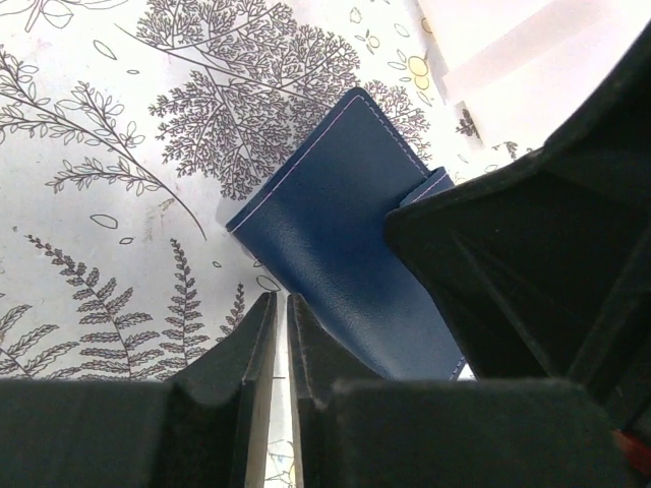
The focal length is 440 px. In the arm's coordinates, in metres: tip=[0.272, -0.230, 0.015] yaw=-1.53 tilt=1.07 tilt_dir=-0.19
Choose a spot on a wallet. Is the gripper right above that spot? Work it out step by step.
Wallet: at (306, 226)
Going straight down, the gripper lands at: (271, 304)
Error right in the image ≈ 0.007 m
Error up in the image ≈ 0.026 m
Image right, in the arm's axes = (cos(yaw), sin(yaw)) = (cos(-1.53), sin(-1.53)) = (0.041, -0.999)
Image up, in the arm's axes = (-sin(yaw), cos(yaw)) = (0.999, 0.041)
Move = error right × image right + error up × image up = 0.007 × (0.041, -0.999) + 0.026 × (0.999, 0.041) = (0.026, -0.006) m
Target = tip + move = (0.272, -0.230) + (0.026, -0.006) = (0.298, -0.236) m
Distance to move = √(0.026² + (-0.006)²) = 0.027 m
Lined up (within 0.02 m)? 0.027 ≥ 0.02, so no
